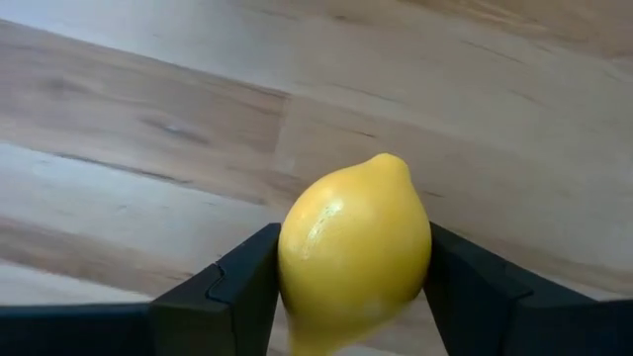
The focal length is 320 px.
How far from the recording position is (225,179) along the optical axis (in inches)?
4.87

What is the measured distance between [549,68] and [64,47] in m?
0.19

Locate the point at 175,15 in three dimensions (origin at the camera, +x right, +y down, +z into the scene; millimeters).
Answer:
(-56, -62, 121)

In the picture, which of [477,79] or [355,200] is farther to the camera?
[477,79]

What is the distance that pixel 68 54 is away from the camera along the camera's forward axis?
11.9cm

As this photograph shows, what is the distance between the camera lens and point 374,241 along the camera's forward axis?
8.2 centimetres

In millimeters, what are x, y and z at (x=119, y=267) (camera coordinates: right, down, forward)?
(-79, 34, 123)

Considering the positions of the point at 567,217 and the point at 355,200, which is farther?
the point at 567,217

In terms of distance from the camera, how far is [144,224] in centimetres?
12.3

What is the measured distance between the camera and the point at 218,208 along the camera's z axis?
12.4cm

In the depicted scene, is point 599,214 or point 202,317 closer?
point 202,317

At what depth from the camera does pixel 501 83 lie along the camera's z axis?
128mm

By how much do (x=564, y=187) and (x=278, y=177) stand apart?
11.7 centimetres

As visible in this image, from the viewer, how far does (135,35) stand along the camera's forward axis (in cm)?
12.0

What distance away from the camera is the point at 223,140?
12.3 centimetres

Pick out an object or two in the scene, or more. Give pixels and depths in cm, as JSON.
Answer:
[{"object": "lemon", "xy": [353, 251], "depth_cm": 8.2}]

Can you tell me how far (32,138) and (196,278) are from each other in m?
0.11

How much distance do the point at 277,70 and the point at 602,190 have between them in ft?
0.47
